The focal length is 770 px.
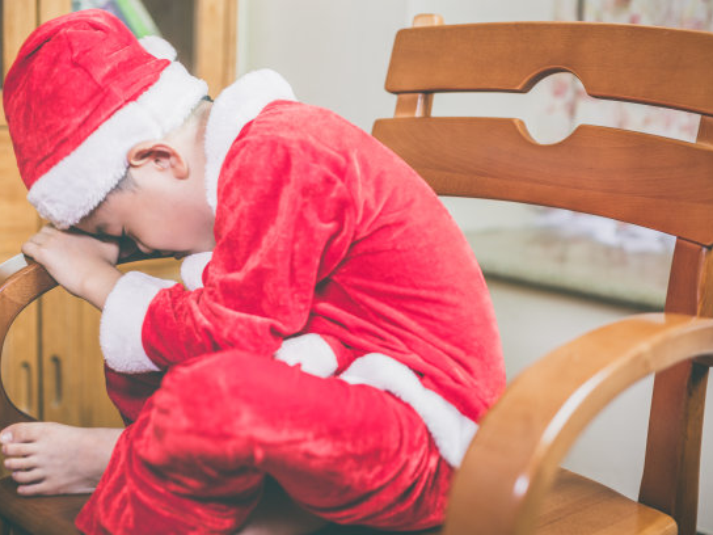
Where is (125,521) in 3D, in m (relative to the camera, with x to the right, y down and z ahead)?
(-0.18, 0.19, 0.59)

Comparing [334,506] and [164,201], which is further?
[164,201]

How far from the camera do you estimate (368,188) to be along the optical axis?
66 cm

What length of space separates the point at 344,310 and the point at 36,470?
12.0 inches

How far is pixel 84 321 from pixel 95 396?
0.16m

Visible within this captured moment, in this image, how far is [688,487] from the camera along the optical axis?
0.72m

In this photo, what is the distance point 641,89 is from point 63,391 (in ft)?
3.69

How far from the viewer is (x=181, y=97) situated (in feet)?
2.43

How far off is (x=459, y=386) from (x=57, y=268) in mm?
407

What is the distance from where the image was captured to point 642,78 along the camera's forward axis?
757 millimetres

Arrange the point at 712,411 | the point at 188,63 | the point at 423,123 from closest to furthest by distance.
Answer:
the point at 423,123, the point at 712,411, the point at 188,63

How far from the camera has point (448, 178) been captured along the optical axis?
35.8 inches

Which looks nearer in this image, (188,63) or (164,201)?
(164,201)

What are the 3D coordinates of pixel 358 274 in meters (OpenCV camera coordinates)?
(0.00, 0.01, 0.69)

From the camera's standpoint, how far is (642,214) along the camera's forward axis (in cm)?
75

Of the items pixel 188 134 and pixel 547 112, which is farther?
pixel 547 112

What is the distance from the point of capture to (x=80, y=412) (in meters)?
1.46

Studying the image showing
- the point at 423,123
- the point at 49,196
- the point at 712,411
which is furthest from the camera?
the point at 712,411

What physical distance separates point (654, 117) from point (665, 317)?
1116 mm

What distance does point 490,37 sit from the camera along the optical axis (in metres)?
0.87

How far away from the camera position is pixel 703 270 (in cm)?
70

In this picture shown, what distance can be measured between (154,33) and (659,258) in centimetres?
104

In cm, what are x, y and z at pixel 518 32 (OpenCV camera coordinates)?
(18, -26, 85)
